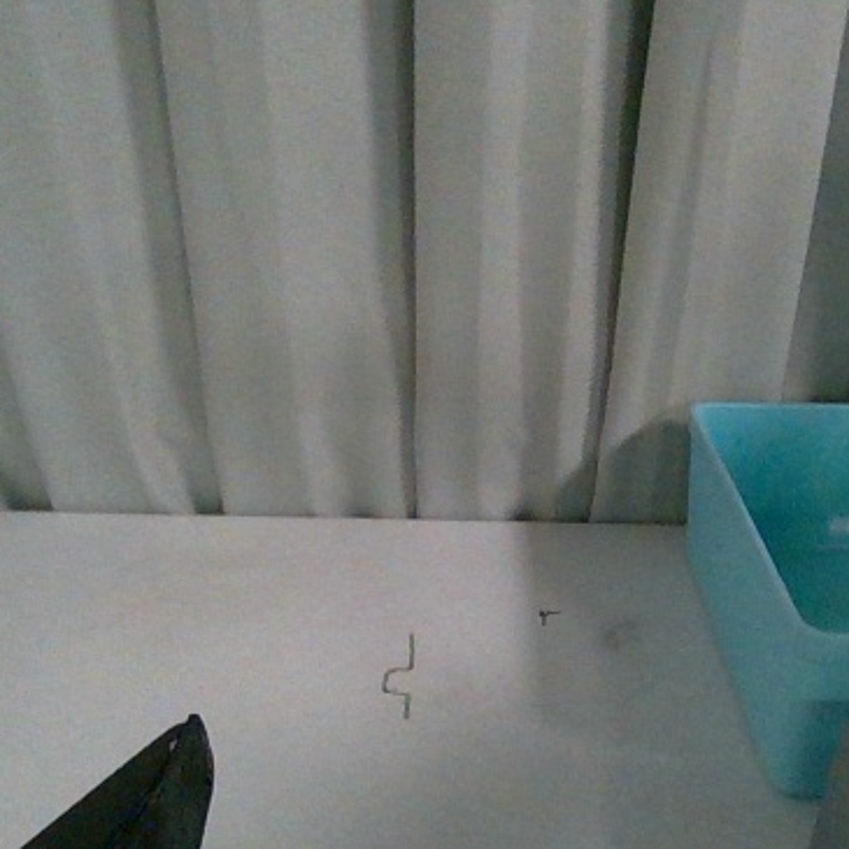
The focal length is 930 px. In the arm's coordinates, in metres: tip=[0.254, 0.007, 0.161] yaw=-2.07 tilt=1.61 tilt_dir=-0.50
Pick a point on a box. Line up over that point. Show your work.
Box: pixel (766, 596)
Going straight down, the gripper lands: below the picture
Error right in the picture ≈ 0.126 m
Error up in the picture ≈ 0.285 m
Picture right, in the arm's axes = (cos(yaw), sin(yaw)) = (cos(-2.07), sin(-2.07)) = (-0.479, -0.878)
Picture up, in the arm's axes = (-sin(yaw), cos(yaw)) = (0.878, -0.479)
Move = error right * picture right + error up * picture up = 0.126 * (-0.479, -0.878) + 0.285 * (0.878, -0.479) = (0.190, -0.247) m
Goal = tip + move = (0.254, 0.007) + (0.190, -0.247) = (0.444, -0.240) m
Length of the move = sqrt(0.190^2 + (-0.247)^2) = 0.312 m
Lined up before moving (within 0.02 m)? 0.312 >= 0.02, so no
